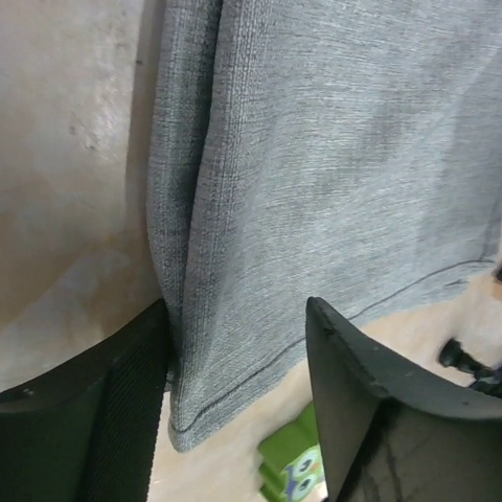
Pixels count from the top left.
end effector advance needed to reach the grey cloth pouch at pixel (347, 110) (cm) = 6
end effector lateral offset to the grey cloth pouch at pixel (347, 110) (cm; count right as positive) = +4
